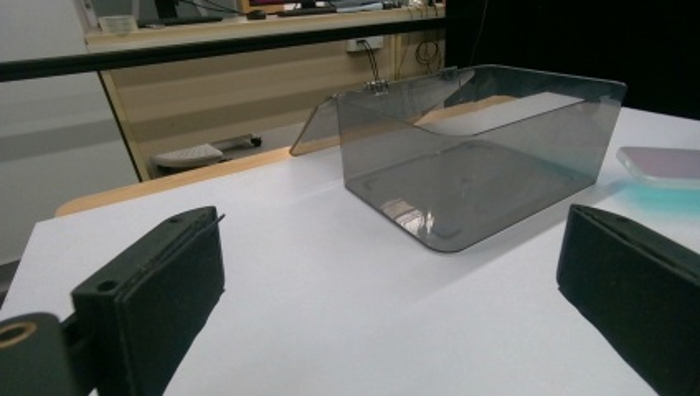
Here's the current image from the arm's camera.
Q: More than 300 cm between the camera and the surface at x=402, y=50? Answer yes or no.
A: No.
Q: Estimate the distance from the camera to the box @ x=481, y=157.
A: 24.8 cm, roughly.
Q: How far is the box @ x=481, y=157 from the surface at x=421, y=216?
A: 6.5 cm
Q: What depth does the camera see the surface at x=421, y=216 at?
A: 28.3 cm.
